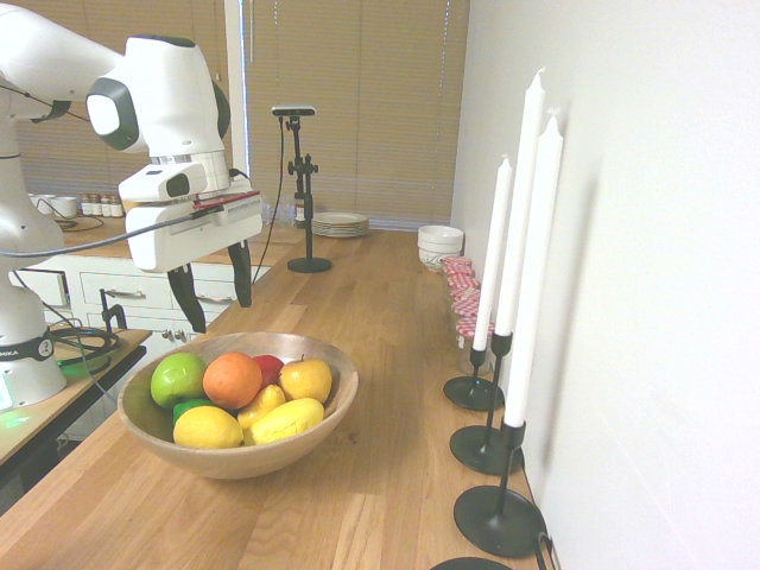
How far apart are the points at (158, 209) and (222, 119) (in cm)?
20.4
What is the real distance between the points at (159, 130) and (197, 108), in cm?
4.9
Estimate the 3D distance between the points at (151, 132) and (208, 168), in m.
0.071
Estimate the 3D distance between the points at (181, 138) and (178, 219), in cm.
9.1
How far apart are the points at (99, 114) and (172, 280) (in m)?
0.213
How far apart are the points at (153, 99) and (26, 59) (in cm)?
28.9
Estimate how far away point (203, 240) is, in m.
0.576
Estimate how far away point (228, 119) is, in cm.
65.5
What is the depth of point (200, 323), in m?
0.591
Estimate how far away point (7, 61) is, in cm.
63.8
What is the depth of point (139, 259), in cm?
51.8
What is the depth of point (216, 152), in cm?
55.1
